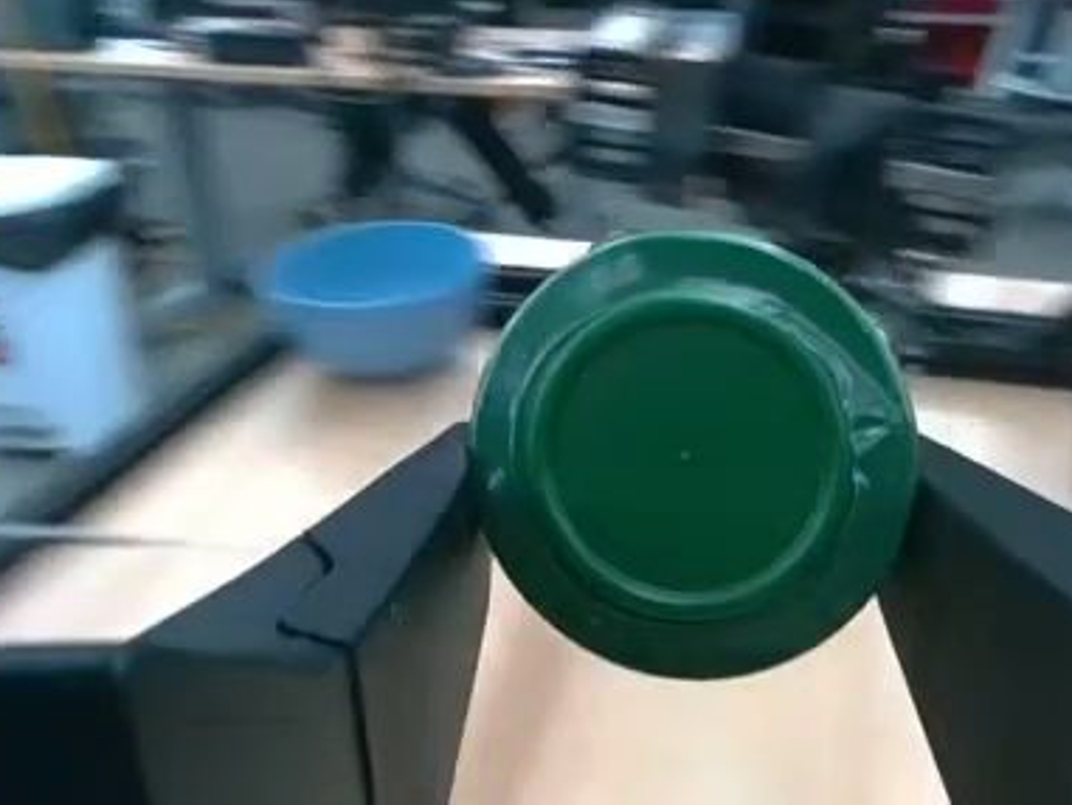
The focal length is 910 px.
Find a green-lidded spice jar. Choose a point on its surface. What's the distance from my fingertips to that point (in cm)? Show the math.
Where the fingertips would meet: pixel (682, 465), depth ≈ 11.0 cm
Green-lidded spice jar: pixel (693, 423), depth ≈ 8.4 cm
Forward = object depth - fingertip depth = 8.4 - 11.0 = -2.6 cm
Right of the fingertips ≈ -0.1 cm
Down from the fingertips ≈ -0.8 cm
Total distance = √(forward² + right² + down²) = √((-2.6)² + (-0.1)² + (-0.8)²) = 2.7 cm
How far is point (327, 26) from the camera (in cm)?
214.8
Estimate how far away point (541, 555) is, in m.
0.09
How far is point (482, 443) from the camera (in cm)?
9.1
